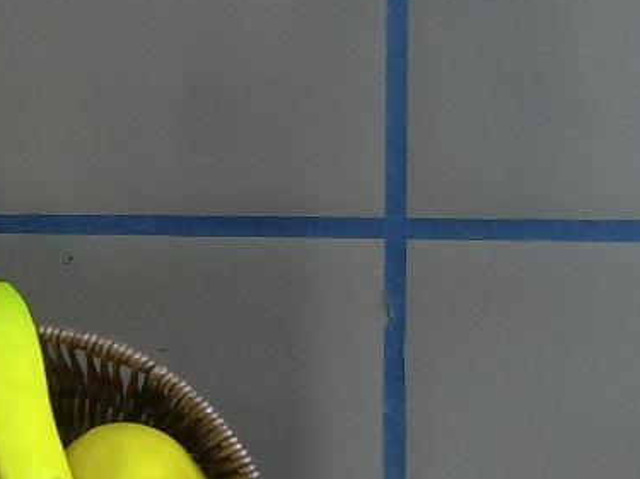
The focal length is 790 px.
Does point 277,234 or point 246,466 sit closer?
point 246,466

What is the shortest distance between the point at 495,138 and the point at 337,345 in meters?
0.122

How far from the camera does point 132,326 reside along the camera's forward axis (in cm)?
38.1

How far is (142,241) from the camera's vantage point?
38.2cm

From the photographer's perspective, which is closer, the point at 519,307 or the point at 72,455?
the point at 72,455

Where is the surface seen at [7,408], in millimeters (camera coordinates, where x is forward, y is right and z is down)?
(286, -115, 63)

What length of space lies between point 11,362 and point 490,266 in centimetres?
21.5

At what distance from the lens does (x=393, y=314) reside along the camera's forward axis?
1.235ft

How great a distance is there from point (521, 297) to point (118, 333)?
0.629ft

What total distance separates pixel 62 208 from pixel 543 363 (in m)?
0.241

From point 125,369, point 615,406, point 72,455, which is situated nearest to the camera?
point 72,455

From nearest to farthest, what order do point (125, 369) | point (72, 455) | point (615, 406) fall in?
point (72, 455) → point (125, 369) → point (615, 406)

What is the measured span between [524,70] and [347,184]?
0.324 feet

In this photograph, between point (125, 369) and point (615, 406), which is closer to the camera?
point (125, 369)

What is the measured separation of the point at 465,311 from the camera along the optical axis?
0.375 metres

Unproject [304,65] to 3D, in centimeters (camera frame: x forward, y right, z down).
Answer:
(38.3, -0.7, -8.5)

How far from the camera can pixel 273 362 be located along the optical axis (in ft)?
1.238

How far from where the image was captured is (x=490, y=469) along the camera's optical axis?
0.372 metres

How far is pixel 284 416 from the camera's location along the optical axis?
1.233 feet

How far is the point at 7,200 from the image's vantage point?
0.386 m

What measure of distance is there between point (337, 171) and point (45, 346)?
0.157 meters

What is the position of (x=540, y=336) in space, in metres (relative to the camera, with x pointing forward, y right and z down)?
(0.373, 0.100, 0.044)

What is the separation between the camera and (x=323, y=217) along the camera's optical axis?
379mm
